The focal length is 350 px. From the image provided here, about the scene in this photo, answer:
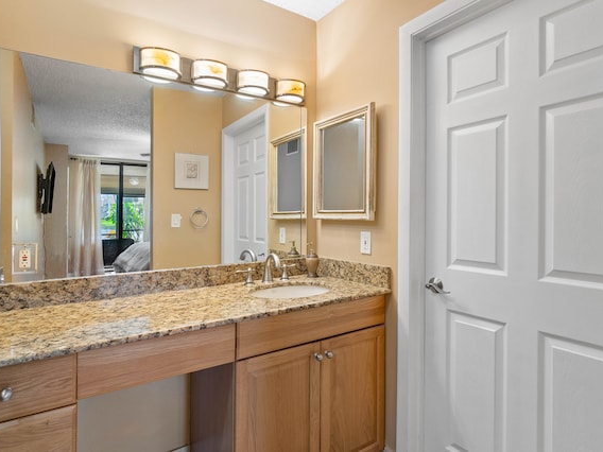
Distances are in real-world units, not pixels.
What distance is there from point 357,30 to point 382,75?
1.25 ft

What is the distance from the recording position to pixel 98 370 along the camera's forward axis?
1095 mm

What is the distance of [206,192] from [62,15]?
38.6 inches

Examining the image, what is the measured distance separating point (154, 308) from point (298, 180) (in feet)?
3.91

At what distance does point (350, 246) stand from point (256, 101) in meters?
1.02

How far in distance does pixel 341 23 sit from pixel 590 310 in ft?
6.30

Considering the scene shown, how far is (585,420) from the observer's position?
1.17 meters

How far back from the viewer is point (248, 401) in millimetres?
1383

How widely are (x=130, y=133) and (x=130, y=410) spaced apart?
51.7 inches

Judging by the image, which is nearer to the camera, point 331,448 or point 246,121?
point 331,448

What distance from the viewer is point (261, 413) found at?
1413 millimetres

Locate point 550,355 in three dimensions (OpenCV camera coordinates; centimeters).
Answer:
(90, 47, 126)

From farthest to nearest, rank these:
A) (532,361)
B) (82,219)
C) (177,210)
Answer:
1. (177,210)
2. (82,219)
3. (532,361)

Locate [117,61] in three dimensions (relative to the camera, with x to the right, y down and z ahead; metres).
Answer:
(-0.86, -0.77, 1.67)

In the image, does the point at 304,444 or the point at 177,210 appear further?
the point at 177,210

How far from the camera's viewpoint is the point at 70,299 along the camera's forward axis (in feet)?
5.03

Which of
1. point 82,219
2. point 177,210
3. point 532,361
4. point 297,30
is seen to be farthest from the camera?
point 297,30

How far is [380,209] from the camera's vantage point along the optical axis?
1.86 meters

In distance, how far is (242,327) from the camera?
1359mm

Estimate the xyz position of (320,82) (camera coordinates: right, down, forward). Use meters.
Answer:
(0.12, -0.93, 2.29)

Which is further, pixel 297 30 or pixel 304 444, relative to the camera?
pixel 297 30

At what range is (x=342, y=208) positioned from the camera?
206 cm

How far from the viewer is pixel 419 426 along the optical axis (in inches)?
66.6
